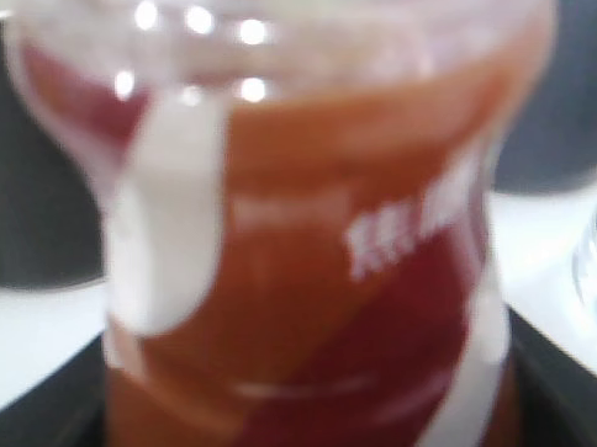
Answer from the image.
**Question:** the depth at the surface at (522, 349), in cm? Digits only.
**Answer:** 9.1

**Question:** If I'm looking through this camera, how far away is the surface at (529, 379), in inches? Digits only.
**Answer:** 3.3

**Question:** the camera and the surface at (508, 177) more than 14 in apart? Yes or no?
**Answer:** No.

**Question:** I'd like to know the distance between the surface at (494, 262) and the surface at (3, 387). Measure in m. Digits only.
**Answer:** 0.144

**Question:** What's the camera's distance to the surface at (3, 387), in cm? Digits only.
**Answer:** 16.6

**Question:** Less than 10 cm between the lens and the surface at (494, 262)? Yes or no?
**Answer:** No.

